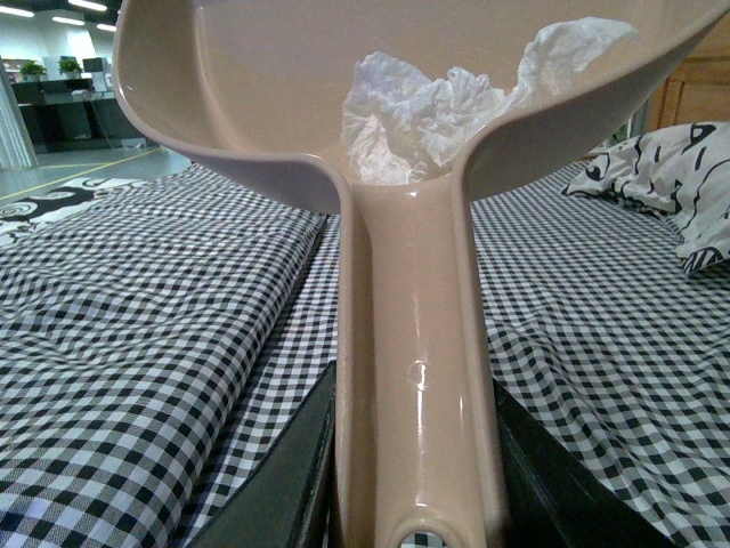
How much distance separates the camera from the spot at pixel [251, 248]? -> 0.759m
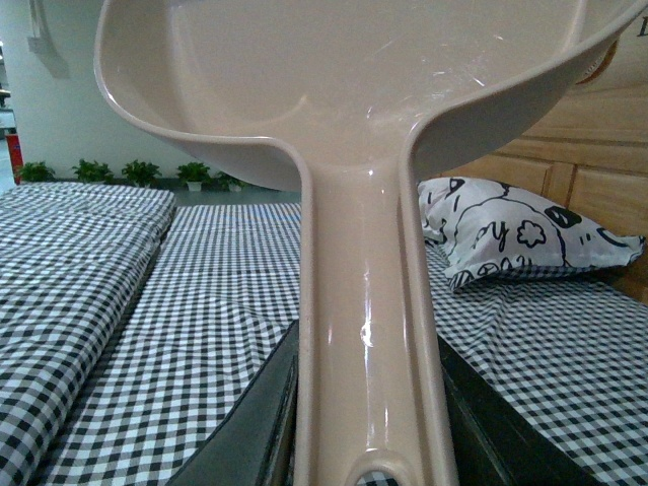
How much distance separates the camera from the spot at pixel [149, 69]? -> 0.189m
